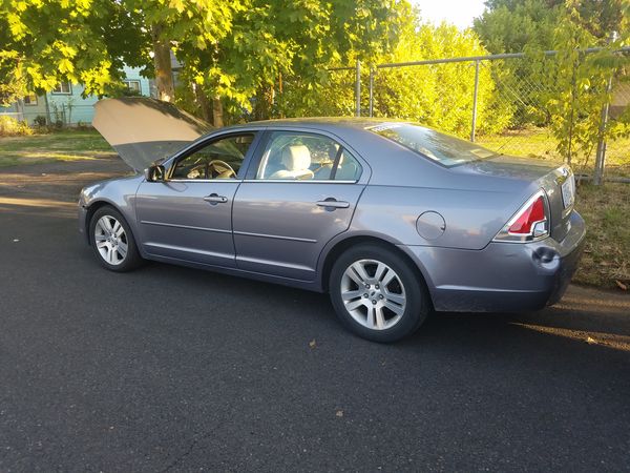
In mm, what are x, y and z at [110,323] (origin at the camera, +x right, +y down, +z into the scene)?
(-1602, 679, 4211)

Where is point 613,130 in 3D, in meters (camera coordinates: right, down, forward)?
(3.94, -1.39, 7.09)

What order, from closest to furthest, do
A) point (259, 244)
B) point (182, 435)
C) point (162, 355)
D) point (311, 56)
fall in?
point (182, 435) → point (162, 355) → point (259, 244) → point (311, 56)

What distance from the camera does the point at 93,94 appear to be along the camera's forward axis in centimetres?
845

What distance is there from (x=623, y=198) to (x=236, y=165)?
5608 millimetres

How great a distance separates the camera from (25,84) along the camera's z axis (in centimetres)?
785

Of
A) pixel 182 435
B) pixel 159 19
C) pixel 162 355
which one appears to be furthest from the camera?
pixel 159 19

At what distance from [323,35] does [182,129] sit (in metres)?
2.84

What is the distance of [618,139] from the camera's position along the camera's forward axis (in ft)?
25.2

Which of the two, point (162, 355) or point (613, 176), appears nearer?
point (162, 355)

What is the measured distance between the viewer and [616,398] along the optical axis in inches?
120

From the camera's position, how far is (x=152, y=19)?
264 inches

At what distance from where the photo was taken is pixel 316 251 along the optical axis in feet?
13.1

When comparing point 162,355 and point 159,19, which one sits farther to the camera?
point 159,19

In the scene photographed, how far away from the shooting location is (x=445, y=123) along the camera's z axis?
1116 cm

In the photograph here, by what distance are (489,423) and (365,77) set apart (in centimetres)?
841

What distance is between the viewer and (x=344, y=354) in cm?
366

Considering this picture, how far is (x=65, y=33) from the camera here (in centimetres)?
743

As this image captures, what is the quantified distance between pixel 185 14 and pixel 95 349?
491 centimetres

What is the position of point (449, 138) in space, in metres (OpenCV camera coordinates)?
(1.16, -0.84, 4.62)

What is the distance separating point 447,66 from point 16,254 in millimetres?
9179

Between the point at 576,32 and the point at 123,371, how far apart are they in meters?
6.68

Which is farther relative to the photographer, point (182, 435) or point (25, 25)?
point (25, 25)
